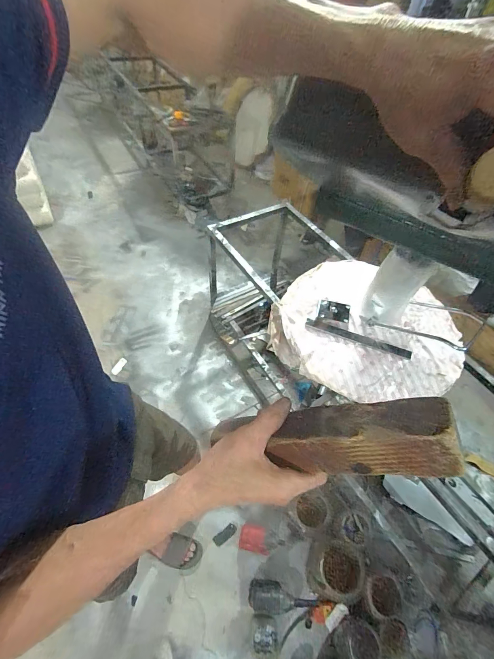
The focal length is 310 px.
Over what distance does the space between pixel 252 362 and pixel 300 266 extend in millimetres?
859

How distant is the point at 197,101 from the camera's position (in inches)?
88.16

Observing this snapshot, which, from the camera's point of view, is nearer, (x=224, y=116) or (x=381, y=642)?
(x=381, y=642)

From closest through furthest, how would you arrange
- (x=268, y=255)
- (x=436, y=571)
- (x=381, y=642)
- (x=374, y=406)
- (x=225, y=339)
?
(x=374, y=406) → (x=381, y=642) → (x=436, y=571) → (x=225, y=339) → (x=268, y=255)

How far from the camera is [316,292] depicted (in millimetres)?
1153

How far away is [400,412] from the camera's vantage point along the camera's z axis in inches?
9.89

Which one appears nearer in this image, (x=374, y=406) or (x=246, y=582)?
(x=374, y=406)

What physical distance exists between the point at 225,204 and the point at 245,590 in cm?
236.2

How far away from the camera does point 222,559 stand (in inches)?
46.61

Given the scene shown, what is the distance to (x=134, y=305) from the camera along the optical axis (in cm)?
193.6

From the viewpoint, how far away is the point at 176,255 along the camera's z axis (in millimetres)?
2188

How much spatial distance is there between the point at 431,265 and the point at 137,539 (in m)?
0.862

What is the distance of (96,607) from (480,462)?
5.682 feet

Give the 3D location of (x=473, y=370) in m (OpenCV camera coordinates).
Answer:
(0.790, 0.141, 1.048)

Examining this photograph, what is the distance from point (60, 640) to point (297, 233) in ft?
8.263

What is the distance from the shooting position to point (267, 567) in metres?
1.174

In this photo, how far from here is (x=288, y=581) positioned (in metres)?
1.145

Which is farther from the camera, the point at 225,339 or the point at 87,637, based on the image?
the point at 225,339

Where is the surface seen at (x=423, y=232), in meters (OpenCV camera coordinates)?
(0.373, -0.205, 0.642)

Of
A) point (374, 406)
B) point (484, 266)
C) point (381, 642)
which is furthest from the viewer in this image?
point (381, 642)

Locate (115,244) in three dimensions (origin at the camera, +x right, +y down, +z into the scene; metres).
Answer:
(-0.975, -0.630, 2.298)

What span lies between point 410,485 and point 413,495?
0.041 m

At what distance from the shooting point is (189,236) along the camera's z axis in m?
2.327
